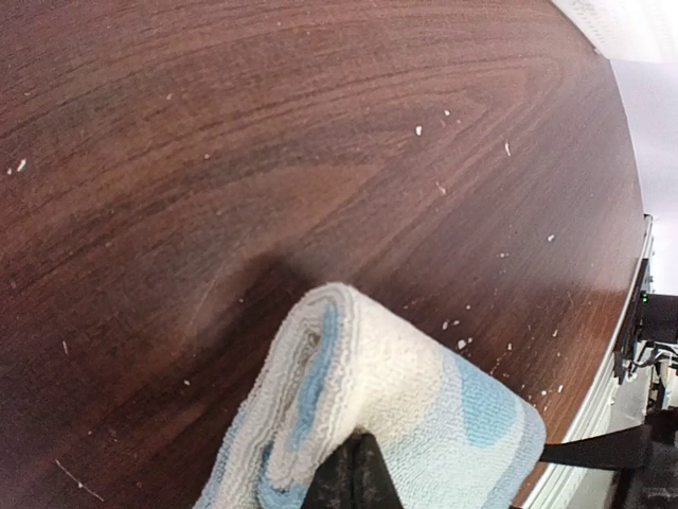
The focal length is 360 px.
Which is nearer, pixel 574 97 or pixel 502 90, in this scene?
pixel 502 90

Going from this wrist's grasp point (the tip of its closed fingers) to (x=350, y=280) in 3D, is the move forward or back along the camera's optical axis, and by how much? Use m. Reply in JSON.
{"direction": "forward", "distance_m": 0.021}

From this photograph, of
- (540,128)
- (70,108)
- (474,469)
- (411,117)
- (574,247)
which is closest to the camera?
(70,108)

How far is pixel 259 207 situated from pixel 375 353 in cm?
5.0

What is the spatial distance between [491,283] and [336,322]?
10.5 centimetres

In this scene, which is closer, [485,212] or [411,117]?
[411,117]

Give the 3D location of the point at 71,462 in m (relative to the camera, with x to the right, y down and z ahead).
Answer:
(-0.074, 0.053, 0.065)

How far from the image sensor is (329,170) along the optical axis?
108 millimetres

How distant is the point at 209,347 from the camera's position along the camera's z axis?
0.089m

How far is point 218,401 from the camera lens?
9.1 centimetres

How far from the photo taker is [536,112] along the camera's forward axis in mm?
189

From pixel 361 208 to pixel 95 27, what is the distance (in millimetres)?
100

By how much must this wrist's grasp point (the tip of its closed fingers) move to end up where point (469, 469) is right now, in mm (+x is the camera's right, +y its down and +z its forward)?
(40, 17, 10)

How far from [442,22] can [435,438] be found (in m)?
0.172

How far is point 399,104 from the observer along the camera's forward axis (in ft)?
0.407

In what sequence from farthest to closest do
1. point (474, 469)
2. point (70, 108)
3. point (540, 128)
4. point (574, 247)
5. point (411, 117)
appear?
point (574, 247) > point (540, 128) > point (411, 117) > point (474, 469) > point (70, 108)

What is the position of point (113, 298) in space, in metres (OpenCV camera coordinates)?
(-0.058, 0.008, 0.075)

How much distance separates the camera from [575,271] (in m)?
0.227

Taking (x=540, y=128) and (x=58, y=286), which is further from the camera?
(x=540, y=128)

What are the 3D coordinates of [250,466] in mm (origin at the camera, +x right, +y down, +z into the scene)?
(-24, 50, 77)

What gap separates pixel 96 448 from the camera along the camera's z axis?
7.0 cm

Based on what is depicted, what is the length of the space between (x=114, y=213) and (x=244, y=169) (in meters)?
0.037

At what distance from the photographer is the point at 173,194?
0.082 meters

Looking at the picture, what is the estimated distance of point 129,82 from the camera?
7.3 cm

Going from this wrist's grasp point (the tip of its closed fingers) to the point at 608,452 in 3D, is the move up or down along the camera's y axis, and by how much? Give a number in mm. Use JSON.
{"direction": "down", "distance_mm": 33}

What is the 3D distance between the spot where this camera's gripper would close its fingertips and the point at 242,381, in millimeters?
37

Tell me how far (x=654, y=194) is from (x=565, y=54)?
360mm
